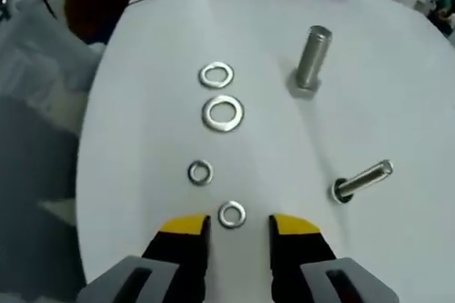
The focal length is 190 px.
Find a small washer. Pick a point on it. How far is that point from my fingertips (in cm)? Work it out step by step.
Where the fingertips would meet: pixel (238, 219), depth ≈ 12.5 cm
Small washer: pixel (230, 205), depth ≈ 12.8 cm
Forward = object depth - fingertip depth = 12.8 - 12.5 = 0.3 cm
Right of the fingertips ≈ -0.5 cm
Down from the fingertips ≈ -1.0 cm
Straight-line distance = sqrt(forward^2 + right^2 + down^2) = sqrt(0.3^2 + (-0.5)^2 + (-1.0)^2) = 1.2 cm
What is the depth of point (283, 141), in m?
0.151
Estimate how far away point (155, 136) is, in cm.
15.7
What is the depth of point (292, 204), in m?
0.127
